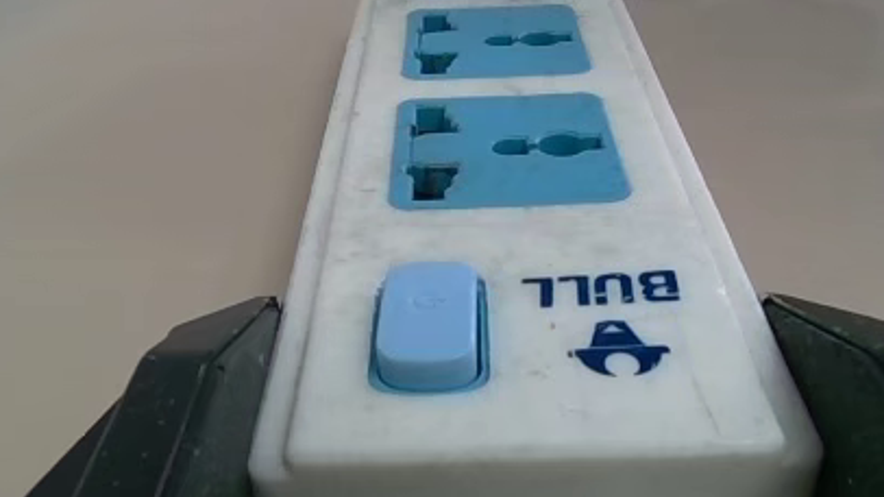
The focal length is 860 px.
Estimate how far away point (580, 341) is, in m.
0.094
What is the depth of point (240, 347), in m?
0.087
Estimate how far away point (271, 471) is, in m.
0.084
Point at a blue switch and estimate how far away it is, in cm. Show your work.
Location: (430, 317)
Endpoints: (375, 326), (484, 326)
Size in pixels = 484 − 375 = 109 px
Real size ≈ 1.2 cm
Distance = focal length × real size / size in pixels = 860 × 1.2 / 109 = 9.5 cm
